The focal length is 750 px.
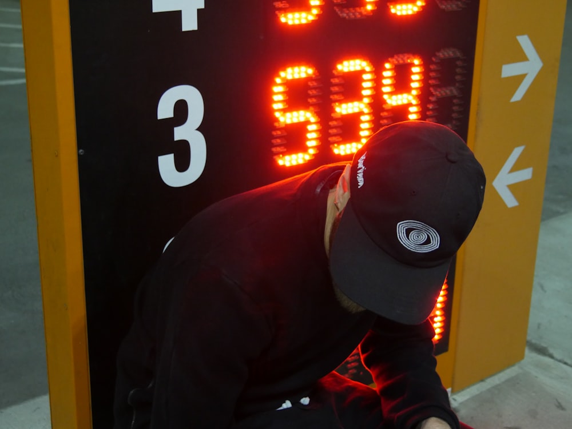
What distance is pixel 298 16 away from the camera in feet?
6.93

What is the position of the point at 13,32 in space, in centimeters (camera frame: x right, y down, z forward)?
(-377, -252, 1041)

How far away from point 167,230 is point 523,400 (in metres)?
1.90

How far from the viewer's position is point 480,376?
3.27m

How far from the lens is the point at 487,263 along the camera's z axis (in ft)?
9.95

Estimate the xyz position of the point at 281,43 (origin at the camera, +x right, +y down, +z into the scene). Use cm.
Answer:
(-1, -48, 210)

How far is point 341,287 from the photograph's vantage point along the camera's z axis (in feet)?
5.23

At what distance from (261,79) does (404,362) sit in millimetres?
871

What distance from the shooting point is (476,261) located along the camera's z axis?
2.98 m

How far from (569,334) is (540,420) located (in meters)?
0.80

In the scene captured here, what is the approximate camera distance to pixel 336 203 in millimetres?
1698

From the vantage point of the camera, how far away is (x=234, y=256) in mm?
1619

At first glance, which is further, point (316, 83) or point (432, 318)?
point (432, 318)

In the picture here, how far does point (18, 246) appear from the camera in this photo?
4562mm

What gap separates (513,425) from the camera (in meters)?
3.02

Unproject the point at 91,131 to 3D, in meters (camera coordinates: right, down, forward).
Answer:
(-0.47, -0.20, 1.81)

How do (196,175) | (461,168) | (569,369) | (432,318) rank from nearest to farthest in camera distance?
(461,168)
(196,175)
(432,318)
(569,369)

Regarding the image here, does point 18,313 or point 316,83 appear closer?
point 316,83

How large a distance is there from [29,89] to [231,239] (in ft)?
2.16

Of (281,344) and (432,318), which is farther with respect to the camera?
(432,318)

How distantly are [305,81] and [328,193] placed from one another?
55 centimetres

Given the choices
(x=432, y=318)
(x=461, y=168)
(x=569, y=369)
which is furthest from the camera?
(x=569, y=369)
